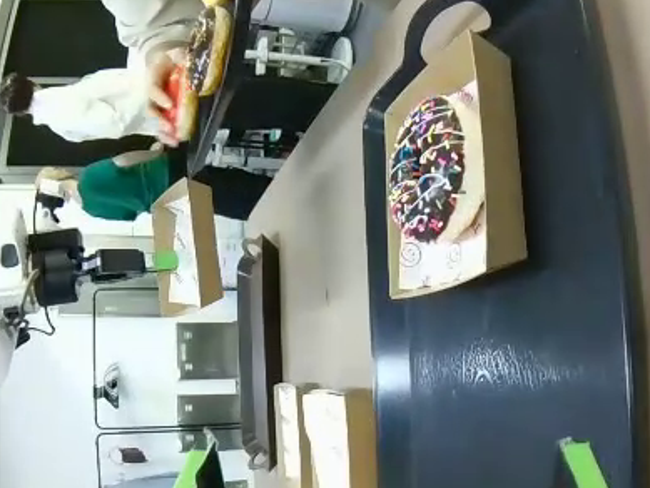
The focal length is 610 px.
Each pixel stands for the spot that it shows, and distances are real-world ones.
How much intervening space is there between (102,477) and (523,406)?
4.17 metres

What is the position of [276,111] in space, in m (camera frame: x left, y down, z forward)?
(0.223, -0.598, 2.689)

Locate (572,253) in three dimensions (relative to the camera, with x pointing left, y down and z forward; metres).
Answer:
(-0.123, 0.003, 0.286)

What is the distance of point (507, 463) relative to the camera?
327 mm

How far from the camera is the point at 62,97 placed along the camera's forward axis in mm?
2269

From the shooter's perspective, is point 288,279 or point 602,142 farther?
point 288,279

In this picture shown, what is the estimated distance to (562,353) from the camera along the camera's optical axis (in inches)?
11.36

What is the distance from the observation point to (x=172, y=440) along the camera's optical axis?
4.03 m

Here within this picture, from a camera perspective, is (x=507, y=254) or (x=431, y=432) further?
(x=431, y=432)

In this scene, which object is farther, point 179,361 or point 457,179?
point 179,361

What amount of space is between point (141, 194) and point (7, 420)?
213.7cm

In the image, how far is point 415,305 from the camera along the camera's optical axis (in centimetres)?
45.7

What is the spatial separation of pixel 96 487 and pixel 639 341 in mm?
4287

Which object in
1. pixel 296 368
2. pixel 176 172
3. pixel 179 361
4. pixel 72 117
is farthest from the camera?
pixel 179 361

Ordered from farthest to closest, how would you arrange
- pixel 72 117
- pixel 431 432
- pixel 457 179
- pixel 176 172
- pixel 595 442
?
1. pixel 176 172
2. pixel 72 117
3. pixel 431 432
4. pixel 457 179
5. pixel 595 442

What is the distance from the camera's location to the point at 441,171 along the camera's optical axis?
342 mm

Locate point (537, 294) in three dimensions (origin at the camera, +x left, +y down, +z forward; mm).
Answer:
(-114, 27, 311)

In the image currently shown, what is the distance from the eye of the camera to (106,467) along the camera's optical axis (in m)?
3.85

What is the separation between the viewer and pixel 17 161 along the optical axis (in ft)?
13.84

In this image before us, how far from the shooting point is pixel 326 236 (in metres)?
0.70

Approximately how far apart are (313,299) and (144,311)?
370.2 cm

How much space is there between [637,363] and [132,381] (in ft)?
13.83

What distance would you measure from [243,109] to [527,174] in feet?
7.88
